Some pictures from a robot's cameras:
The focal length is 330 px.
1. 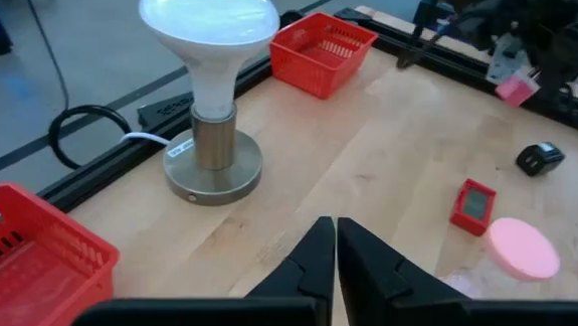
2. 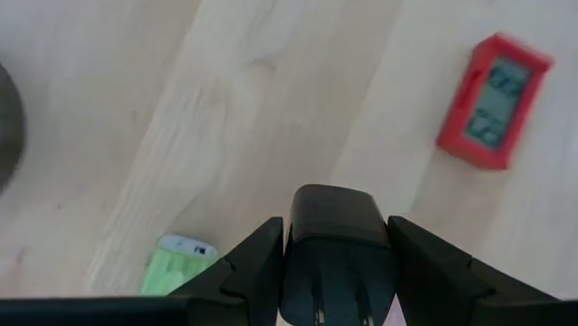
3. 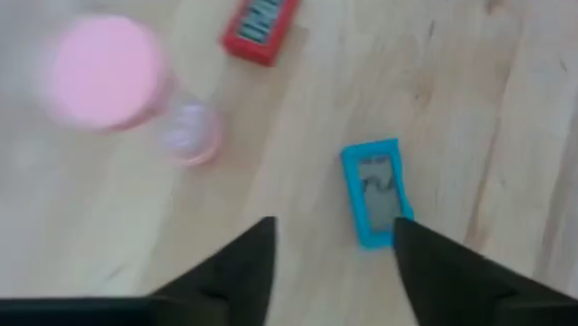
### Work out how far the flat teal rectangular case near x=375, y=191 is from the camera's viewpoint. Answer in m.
0.204 metres

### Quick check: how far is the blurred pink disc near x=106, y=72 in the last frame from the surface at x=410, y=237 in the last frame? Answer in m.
0.117 metres

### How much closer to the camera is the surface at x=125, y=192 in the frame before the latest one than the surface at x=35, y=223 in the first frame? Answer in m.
0.086 metres

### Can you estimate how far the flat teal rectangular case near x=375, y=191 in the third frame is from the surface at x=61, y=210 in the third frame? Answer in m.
0.200 metres

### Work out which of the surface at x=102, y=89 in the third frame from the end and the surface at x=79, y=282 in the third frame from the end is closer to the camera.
the surface at x=79, y=282 in the third frame from the end

